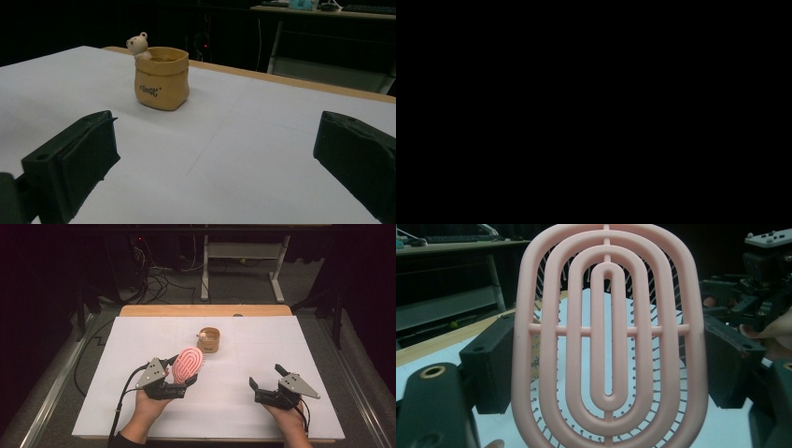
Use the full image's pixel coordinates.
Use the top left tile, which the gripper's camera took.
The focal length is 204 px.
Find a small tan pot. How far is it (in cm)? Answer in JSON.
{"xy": [162, 79], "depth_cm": 27.8}
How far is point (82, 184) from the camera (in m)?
0.066
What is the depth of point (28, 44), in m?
1.063
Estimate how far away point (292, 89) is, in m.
0.381
